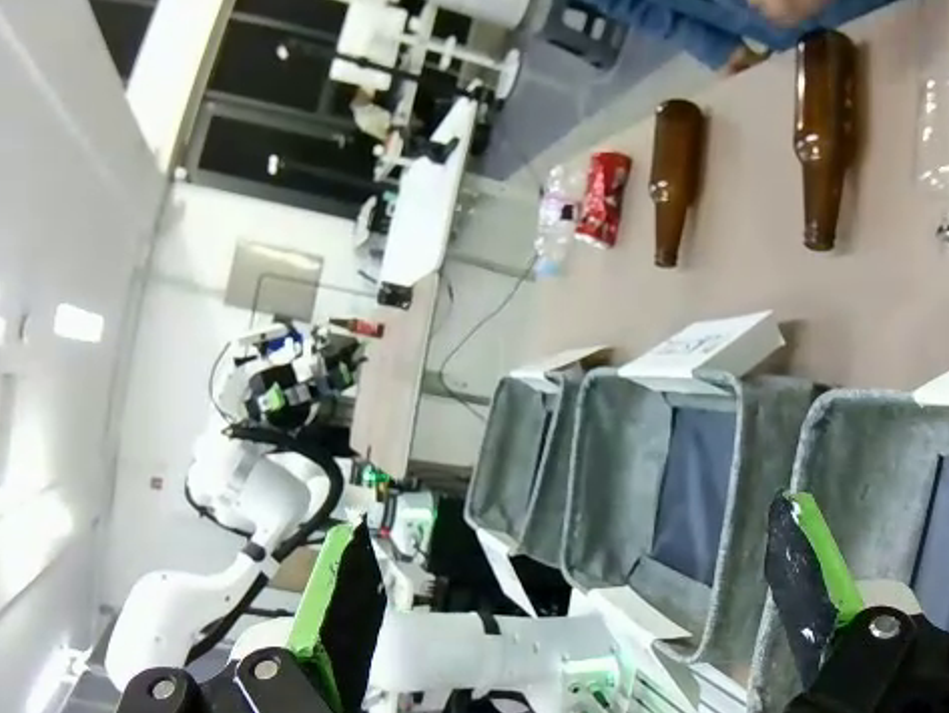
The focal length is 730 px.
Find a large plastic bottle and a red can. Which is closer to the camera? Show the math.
Large plastic bottle: pixel (548, 262), depth: about 118.0 cm
Red can: pixel (610, 169), depth: about 92.4 cm
Depths: 92.4 < 118.0
Answer: red can
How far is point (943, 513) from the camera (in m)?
0.397
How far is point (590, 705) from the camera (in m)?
0.880
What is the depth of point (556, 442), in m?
0.745
